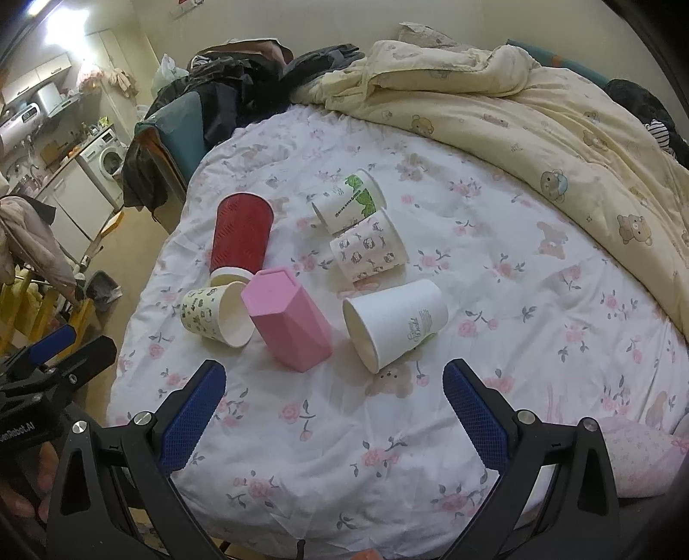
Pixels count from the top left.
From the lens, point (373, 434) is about 196 mm away.
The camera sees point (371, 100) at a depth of 501 mm.
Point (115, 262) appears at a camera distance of 1383 mm.
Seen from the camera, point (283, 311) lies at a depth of 191 mm.
